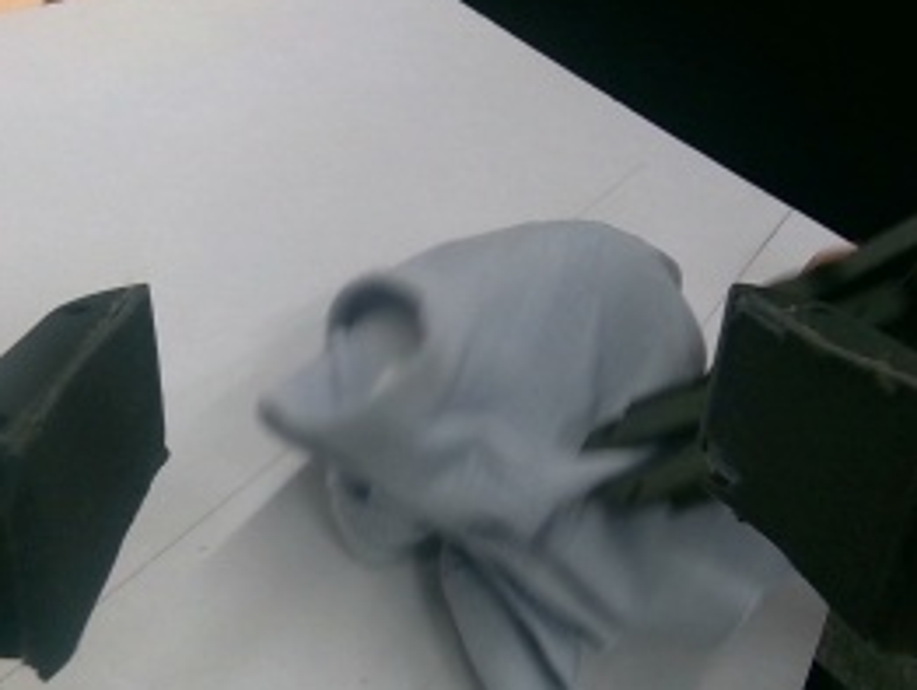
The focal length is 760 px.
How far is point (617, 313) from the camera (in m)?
0.24
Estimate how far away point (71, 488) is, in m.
0.08
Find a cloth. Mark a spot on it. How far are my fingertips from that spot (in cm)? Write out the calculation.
Where the fingertips would meet: at (449, 453), depth ≈ 11.4 cm
Cloth: at (519, 366), depth ≈ 22.2 cm
Ahead = object depth - fingertip depth = 22.2 - 11.4 = 10.8 cm
Right of the fingertips ≈ 3.0 cm
Down from the fingertips ≈ -1.8 cm
Total distance = √(ahead² + right² + down²) = √(10.8² + 3.0² + (-1.8)²) = 11.4 cm
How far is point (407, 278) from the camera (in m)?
0.23
